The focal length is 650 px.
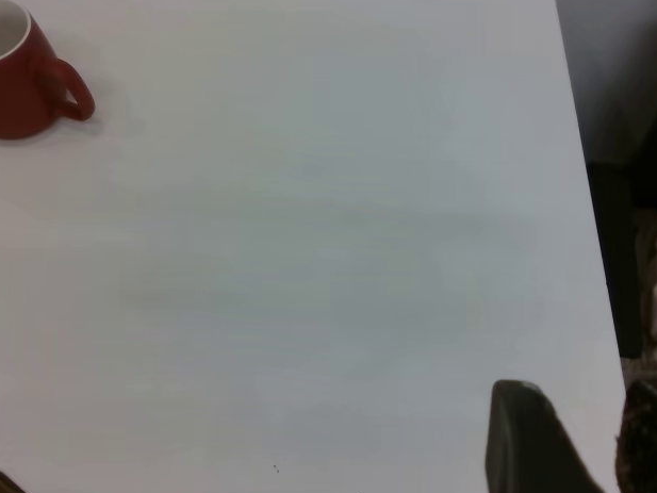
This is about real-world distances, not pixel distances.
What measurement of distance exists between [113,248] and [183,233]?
0.177ft

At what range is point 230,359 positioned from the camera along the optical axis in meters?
0.463

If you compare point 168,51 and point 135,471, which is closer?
point 135,471

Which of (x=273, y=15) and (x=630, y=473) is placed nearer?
(x=630, y=473)

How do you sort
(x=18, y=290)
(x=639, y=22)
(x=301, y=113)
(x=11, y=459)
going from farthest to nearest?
(x=639, y=22), (x=301, y=113), (x=18, y=290), (x=11, y=459)

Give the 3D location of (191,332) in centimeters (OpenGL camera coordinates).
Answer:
(-10.0, -6.3, -47.1)

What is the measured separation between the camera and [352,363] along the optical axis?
46.5cm

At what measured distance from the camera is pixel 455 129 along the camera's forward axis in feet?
1.885

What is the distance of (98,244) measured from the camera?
0.502 metres

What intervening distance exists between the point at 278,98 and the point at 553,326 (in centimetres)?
30.2

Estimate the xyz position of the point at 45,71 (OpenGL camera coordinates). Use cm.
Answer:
(-21.4, 13.2, -49.4)

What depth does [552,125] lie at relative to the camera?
0.582 meters

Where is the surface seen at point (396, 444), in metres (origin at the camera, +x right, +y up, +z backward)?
(0.046, -0.134, -0.440)

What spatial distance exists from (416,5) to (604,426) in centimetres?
42.6

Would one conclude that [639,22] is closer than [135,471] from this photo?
No

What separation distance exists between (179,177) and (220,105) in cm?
8.3

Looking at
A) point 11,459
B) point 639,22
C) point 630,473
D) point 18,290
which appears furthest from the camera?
point 639,22

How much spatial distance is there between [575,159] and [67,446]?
0.458 metres

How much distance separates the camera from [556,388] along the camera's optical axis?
46.4cm

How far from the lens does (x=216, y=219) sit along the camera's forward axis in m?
0.518

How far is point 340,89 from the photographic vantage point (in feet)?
1.939

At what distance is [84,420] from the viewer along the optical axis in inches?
17.24

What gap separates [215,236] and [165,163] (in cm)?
8.4
